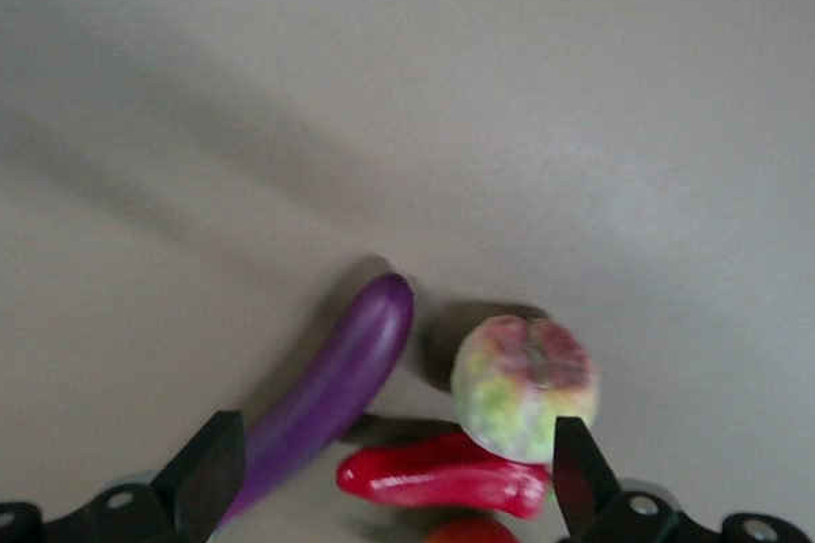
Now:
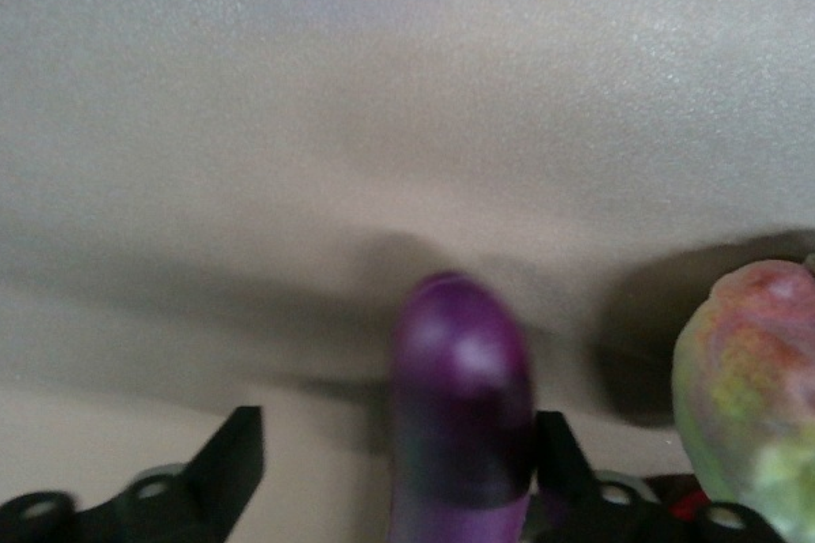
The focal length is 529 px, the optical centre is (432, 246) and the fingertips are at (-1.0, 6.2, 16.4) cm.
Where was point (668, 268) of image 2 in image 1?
[470, 307]
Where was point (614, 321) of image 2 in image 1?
[437, 325]
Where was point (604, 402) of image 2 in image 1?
[421, 368]
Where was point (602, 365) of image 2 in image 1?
[426, 347]
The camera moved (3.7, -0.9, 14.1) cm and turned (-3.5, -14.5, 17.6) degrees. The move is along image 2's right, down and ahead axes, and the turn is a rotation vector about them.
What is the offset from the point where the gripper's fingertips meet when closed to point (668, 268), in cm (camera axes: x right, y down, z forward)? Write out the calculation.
Match in image 1: (470, 307)
Lens distortion: small
Corrected for the turn = (470, 307) rotated by (3.5, 14.5, -17.6) degrees = (620, 241)
Disparity in x = 620 − 668 = -48 px
Pixels from centre = 620 − 432 = 188 px
Depth = (focal length × move right − pixels from centre × move ahead) ÷ disparity = (529 × 3.7 − 188 × 14.1) ÷ (-48) = (1957.3 − 2650.8) ÷ (-48) = -693.5 ÷ (-48) = 14.4 cm
Right of the camera = (x − centre x) × depth ÷ focal length = (668 − 432) × 14.4 ÷ 529 = 6.4 cm
Down from the camera = (y − centre y) × depth ÷ focal length = (268 − 246) × 14.4 ÷ 529 = 0.6 cm
From the fingertips = (right, down, depth) − fingertips = (6.4, 0.6, 14.4) − (-1.0, 6.2, 16.4) = (7.4, -5.6, -2.0) cm
Between the fingers? no
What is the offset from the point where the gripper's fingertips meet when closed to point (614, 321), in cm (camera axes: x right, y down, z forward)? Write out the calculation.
Match in image 1: (437, 325)
Lens distortion: small
Corrected for the turn = (437, 325) rotated by (3.5, 14.5, -17.6) degrees = (591, 269)
Disparity in y = 269 − 321 = -52 px
Pixels from centre = 269 − 246 = 23 px
Depth = (focal length × move down − pixels from centre × move ahead) ÷ disparity = (529 × (-0.9) − 23 × 14.1) ÷ (-52) = (-476.1 − 324.3) ÷ (-52) = -800.4 ÷ (-52) = 15.4 cm
Right of the camera = (x − centre x) × depth ÷ focal length = (614 − 432) × 15.4 ÷ 529 = 5.3 cm
Down from the camera = (y − centre y) × depth ÷ focal length = (321 − 246) × 15.4 ÷ 529 = 2.2 cm
From the fingertips = (right, down, depth) − fingertips = (5.3, 2.2, 15.4) − (-1.0, 6.2, 16.4) = (6.3, -4.0, -1.0) cm
Between the fingers? no
